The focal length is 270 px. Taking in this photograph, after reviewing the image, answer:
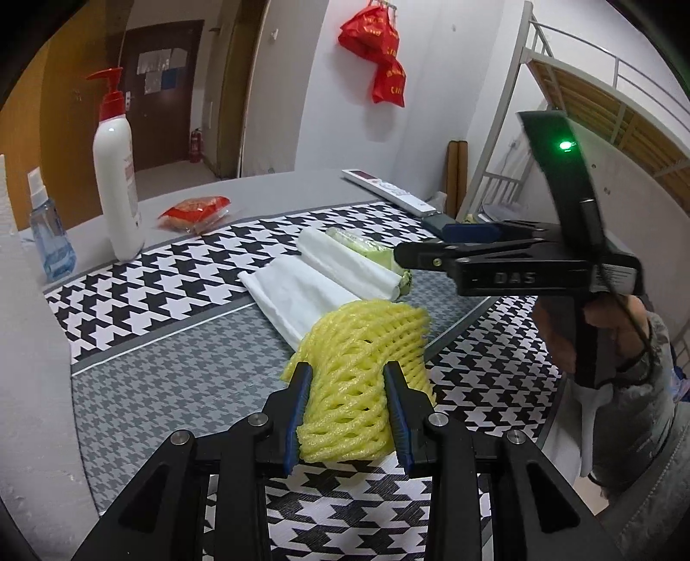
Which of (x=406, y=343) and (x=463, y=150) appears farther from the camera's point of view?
(x=463, y=150)

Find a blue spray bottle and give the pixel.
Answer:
[51, 239]

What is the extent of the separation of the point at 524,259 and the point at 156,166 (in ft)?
12.88

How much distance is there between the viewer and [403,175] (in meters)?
1.74

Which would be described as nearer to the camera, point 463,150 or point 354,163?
point 354,163

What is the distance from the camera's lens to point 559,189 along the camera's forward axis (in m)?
0.10

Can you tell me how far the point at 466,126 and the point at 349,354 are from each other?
246.8 cm

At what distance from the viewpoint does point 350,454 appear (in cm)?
8.6

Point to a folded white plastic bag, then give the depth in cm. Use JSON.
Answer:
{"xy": [319, 276], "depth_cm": 20.5}

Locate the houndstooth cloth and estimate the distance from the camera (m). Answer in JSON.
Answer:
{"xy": [180, 276], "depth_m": 0.207}

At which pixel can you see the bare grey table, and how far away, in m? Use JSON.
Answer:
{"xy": [276, 185], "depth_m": 0.392}

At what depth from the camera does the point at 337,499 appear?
11.2 cm

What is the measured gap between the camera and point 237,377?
0.15 meters

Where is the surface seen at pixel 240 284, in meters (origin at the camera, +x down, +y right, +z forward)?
(-0.014, -0.092, 0.216)

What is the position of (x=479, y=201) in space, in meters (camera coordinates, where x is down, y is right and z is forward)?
(-0.585, 0.785, 1.353)

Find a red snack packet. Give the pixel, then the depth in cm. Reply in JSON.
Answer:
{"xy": [196, 212], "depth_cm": 25.0}

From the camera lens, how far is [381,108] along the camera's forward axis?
4.035ft

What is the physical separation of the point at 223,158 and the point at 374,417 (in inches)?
111.68

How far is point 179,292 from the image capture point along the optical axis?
0.632ft

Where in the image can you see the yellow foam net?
(360, 375)

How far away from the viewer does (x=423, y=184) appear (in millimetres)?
1950

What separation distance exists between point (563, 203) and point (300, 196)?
1.129 ft

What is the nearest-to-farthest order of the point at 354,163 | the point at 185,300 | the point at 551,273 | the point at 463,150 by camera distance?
1. the point at 551,273
2. the point at 185,300
3. the point at 354,163
4. the point at 463,150
